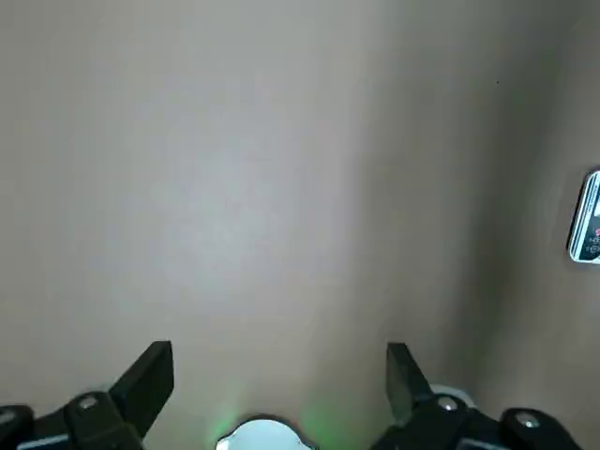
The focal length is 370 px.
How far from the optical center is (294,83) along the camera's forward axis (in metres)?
0.542

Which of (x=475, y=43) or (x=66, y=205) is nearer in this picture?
(x=475, y=43)

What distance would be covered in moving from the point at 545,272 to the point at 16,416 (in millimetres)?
705

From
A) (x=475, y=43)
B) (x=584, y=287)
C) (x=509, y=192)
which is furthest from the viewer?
(x=584, y=287)

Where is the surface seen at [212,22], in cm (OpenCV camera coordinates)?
(-13.0, -30.1, 52.4)

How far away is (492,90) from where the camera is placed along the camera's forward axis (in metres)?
0.537

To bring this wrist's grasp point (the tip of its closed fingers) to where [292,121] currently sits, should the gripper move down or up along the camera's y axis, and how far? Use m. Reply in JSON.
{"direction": "up", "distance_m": 0.217}

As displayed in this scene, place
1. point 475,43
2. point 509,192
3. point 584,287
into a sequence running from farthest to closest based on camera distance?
point 584,287 → point 509,192 → point 475,43

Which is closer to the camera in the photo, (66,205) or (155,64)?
(155,64)

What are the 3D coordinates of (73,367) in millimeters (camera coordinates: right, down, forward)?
(-426, 256, 673)

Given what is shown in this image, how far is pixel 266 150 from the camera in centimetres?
56.7

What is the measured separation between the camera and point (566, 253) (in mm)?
597

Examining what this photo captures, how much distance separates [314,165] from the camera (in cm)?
57.1

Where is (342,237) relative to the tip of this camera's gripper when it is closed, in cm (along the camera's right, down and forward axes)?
(7.5, -3.8, 44.3)

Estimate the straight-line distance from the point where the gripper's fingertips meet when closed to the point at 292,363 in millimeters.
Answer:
539

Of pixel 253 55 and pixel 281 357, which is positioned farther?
pixel 281 357

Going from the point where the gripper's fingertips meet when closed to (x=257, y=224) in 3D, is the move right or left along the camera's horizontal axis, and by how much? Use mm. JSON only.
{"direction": "left", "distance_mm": 64}

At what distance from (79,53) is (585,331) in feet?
3.095

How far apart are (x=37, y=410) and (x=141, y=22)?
0.729 m

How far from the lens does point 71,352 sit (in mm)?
666

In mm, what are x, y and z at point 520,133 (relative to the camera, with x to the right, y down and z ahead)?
(335, -148, 552)

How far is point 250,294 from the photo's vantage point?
62.8cm

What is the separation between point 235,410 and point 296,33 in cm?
66.0

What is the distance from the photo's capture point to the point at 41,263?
62.3 centimetres

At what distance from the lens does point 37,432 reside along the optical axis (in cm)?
9.3

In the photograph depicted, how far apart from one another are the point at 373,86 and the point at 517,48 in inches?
8.39
